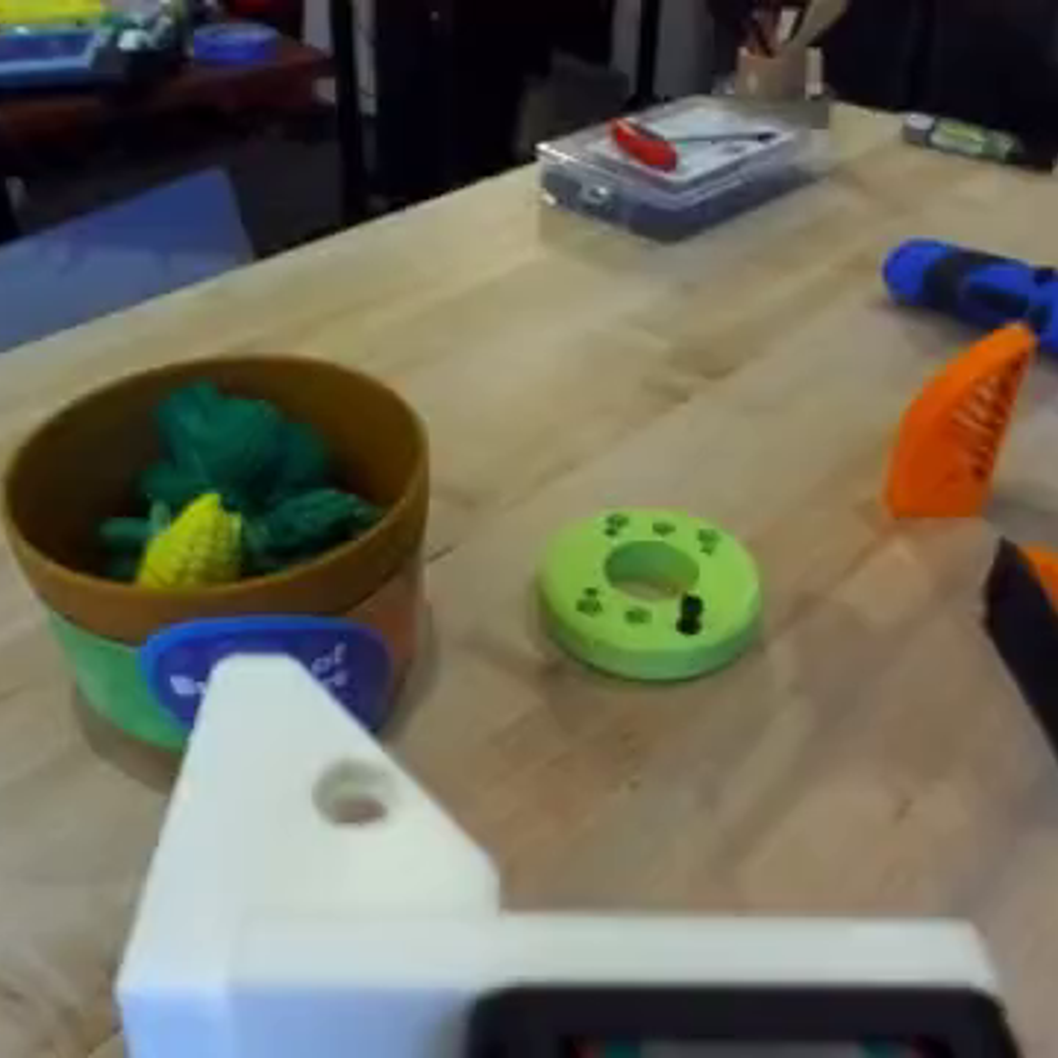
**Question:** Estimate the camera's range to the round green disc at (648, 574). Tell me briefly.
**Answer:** From the lens, the round green disc at (648, 574) is about 447 mm away.

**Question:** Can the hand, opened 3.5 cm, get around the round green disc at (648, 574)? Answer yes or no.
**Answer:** No

